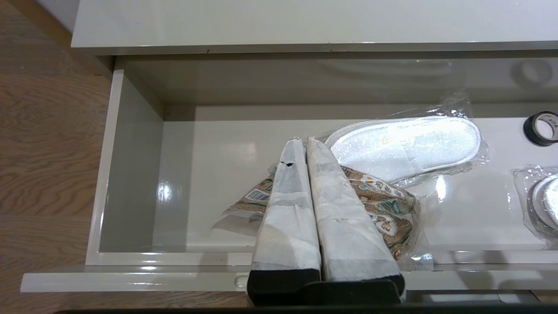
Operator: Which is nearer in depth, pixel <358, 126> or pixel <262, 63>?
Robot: pixel <262, 63>
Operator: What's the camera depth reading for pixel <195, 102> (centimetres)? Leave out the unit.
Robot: 53.4
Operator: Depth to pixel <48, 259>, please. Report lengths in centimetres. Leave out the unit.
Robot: 86.2
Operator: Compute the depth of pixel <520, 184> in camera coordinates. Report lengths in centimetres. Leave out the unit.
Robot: 51.0
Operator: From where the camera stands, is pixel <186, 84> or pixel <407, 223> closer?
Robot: pixel <407, 223>
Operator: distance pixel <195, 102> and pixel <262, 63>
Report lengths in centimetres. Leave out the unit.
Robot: 19.3
